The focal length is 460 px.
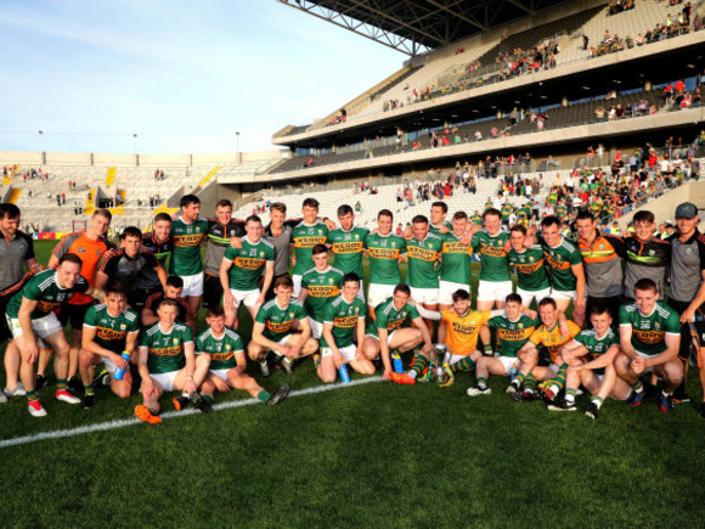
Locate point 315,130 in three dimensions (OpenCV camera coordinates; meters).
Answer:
(-4.11, -14.82, 50.54)

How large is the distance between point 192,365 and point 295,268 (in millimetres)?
3063

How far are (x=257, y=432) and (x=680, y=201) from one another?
834 inches

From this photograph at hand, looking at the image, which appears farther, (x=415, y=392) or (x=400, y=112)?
(x=400, y=112)

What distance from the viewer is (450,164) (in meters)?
38.1

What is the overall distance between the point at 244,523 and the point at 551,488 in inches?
95.0

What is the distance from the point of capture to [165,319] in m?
5.48

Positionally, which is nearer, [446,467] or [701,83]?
[446,467]

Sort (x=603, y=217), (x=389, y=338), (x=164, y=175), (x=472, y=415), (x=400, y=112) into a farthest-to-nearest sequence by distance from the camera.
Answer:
(x=164, y=175) > (x=400, y=112) > (x=603, y=217) > (x=389, y=338) > (x=472, y=415)

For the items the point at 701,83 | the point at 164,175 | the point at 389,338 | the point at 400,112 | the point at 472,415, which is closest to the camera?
the point at 472,415

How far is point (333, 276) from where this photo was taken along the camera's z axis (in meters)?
7.01

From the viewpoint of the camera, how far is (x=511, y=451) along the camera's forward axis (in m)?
4.25

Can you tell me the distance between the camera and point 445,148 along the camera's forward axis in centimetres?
3595

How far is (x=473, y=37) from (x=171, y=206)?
3729 cm

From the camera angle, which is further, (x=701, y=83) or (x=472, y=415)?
(x=701, y=83)

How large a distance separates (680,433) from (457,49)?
47989 mm

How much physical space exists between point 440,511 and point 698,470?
2400mm

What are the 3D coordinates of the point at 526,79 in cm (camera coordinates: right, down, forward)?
(1198, -1270, 3142)

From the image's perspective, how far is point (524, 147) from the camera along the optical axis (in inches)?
1271

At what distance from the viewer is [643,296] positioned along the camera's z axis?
5.16m

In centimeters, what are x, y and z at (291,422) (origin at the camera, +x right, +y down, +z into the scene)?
(-65, 167, 484)

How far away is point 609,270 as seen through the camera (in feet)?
21.1

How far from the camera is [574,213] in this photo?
20.8 meters
